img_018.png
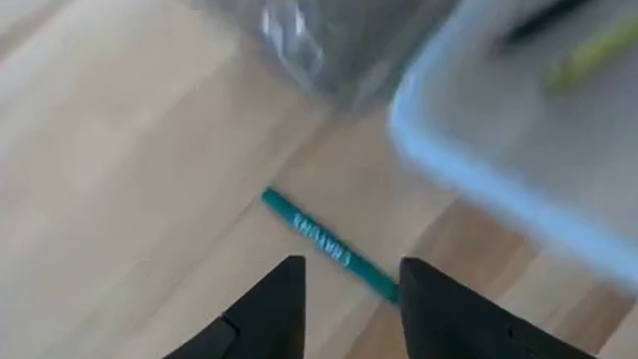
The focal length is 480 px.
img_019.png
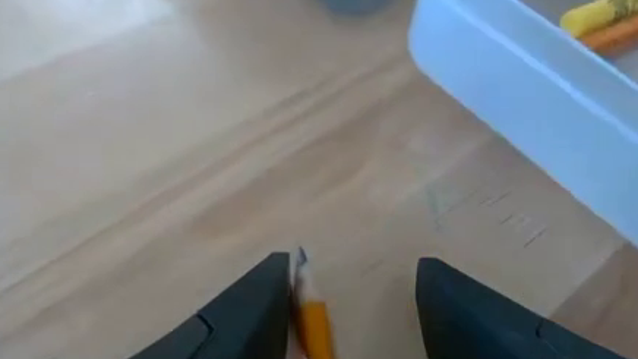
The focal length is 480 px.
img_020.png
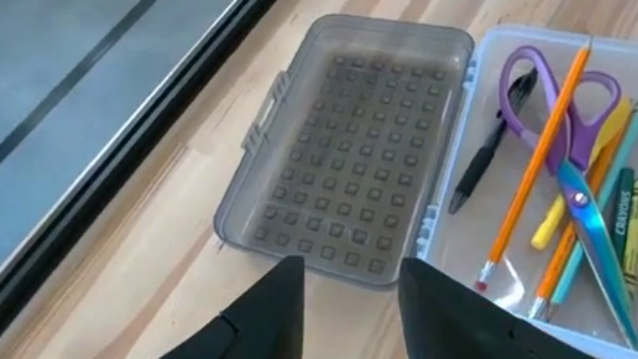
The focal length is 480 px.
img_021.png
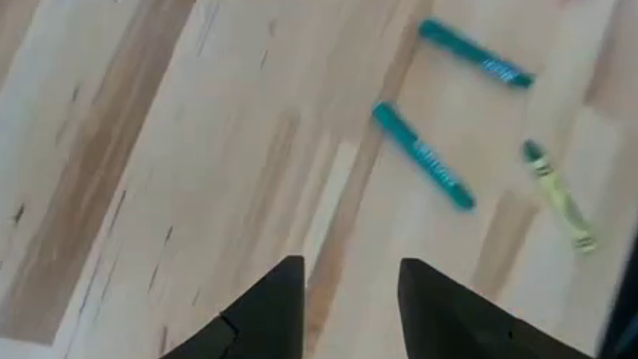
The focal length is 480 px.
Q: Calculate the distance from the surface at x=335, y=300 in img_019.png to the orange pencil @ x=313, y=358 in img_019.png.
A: 0.016m.
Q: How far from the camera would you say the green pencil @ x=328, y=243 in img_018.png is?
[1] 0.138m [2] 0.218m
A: [2] 0.218m
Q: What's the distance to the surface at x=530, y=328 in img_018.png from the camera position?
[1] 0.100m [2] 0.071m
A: [2] 0.071m
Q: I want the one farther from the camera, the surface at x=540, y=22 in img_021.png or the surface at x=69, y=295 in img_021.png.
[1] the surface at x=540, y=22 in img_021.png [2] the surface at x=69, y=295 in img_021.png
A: [1] the surface at x=540, y=22 in img_021.png
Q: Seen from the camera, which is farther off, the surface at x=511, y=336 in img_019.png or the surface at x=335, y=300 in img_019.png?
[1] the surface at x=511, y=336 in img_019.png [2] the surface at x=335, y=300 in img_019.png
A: [2] the surface at x=335, y=300 in img_019.png
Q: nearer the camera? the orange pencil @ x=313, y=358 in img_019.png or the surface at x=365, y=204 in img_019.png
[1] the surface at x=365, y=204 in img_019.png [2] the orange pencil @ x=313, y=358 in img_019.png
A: [2] the orange pencil @ x=313, y=358 in img_019.png
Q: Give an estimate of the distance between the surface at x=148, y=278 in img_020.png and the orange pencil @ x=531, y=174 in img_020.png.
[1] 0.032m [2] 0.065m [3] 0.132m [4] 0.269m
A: [4] 0.269m
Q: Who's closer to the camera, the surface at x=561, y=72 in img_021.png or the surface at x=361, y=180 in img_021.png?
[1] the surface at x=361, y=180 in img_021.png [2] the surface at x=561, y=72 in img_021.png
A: [1] the surface at x=361, y=180 in img_021.png
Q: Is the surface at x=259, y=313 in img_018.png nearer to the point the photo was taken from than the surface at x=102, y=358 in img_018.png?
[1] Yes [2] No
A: [1] Yes
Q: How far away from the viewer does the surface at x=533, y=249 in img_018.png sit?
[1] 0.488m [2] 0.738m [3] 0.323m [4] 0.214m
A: [4] 0.214m
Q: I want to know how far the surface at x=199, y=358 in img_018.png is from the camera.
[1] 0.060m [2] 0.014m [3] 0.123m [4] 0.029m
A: [1] 0.060m
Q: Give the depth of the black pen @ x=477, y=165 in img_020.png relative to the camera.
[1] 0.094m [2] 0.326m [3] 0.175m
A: [2] 0.326m
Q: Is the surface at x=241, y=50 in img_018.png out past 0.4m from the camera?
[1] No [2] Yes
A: [1] No
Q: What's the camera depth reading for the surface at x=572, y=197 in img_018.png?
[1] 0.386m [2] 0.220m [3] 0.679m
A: [2] 0.220m
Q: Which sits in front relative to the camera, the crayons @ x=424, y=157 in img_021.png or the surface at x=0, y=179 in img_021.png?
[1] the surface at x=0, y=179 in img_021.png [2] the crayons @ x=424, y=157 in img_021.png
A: [1] the surface at x=0, y=179 in img_021.png
